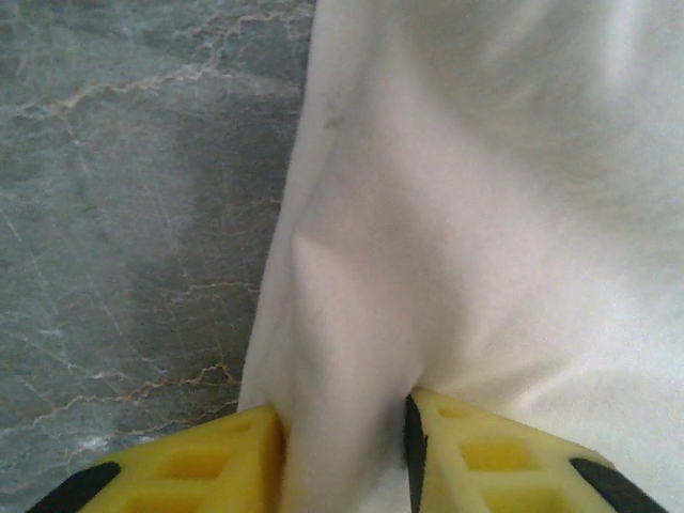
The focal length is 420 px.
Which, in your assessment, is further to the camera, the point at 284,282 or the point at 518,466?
the point at 284,282

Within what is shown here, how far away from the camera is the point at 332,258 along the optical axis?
0.088m

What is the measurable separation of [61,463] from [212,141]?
7.8 cm

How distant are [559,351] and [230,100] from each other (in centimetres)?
9.5

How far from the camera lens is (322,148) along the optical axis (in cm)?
8.6

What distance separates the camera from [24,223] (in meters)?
0.079

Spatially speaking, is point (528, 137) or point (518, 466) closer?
point (518, 466)

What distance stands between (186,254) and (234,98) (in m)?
0.033

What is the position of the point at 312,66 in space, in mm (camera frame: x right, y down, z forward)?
(-5, -38, 83)

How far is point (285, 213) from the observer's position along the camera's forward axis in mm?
88

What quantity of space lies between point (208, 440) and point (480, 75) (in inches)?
3.44

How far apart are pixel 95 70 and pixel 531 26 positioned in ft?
0.280

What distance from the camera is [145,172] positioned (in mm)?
81

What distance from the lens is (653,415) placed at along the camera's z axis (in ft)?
0.380

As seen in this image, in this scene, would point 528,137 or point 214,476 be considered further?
point 528,137

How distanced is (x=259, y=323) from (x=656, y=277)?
0.327ft

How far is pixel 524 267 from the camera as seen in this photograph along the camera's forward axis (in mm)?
97

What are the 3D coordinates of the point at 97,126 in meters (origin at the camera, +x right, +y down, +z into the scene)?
(-0.045, -0.025, 0.078)

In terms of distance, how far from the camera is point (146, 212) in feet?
0.273

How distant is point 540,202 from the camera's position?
96 millimetres

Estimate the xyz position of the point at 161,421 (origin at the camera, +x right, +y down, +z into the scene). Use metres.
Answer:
(-0.040, 0.037, 0.094)
